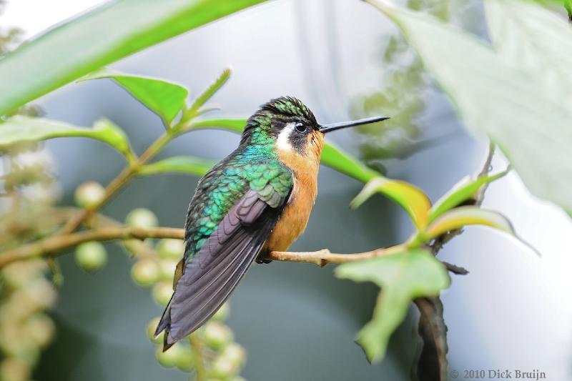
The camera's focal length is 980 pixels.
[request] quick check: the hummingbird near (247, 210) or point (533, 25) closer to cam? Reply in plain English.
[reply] It's point (533, 25).
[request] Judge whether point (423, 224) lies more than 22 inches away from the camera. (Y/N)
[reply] N
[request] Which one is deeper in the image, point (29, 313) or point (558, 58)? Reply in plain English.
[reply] point (29, 313)
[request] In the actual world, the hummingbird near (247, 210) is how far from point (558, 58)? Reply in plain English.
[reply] The distance is about 5 inches.
